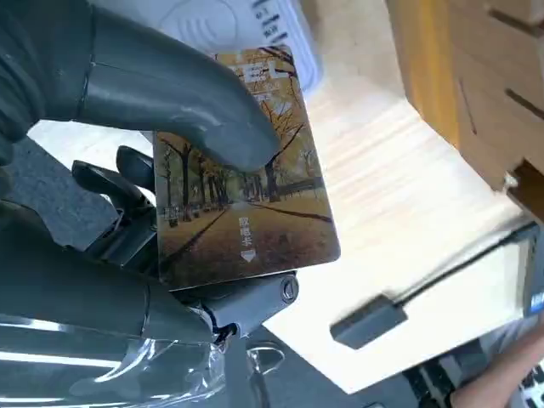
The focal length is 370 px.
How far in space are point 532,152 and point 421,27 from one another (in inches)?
2.84

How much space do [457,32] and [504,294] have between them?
439mm

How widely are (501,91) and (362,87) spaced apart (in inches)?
3.79

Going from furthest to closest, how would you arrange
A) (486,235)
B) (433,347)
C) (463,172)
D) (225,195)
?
(433,347) > (486,235) > (463,172) > (225,195)

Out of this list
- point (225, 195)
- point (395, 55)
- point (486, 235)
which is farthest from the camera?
point (486, 235)

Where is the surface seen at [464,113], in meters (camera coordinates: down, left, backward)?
(-0.039, -0.082, -0.157)

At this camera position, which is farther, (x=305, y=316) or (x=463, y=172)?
(x=305, y=316)

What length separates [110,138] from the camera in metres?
0.19

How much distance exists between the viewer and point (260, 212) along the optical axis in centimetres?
12.0

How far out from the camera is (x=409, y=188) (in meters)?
0.28

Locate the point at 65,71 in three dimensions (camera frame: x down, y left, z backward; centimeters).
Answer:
(-2.5, 3.9, -6.9)

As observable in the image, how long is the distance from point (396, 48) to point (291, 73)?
94 millimetres

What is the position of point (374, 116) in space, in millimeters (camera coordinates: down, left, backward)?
(-54, -63, -228)

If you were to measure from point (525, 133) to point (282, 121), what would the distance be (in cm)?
8.1

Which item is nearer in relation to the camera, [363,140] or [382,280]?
[363,140]

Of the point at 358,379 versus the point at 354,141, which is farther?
the point at 358,379

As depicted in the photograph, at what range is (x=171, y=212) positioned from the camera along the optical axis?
0.392ft

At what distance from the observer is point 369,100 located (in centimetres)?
22.0

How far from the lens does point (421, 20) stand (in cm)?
15.6

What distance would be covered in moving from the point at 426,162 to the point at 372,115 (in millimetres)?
68

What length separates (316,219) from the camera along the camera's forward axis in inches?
4.71

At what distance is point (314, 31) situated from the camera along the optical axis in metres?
0.18

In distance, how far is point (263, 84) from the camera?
0.14 metres
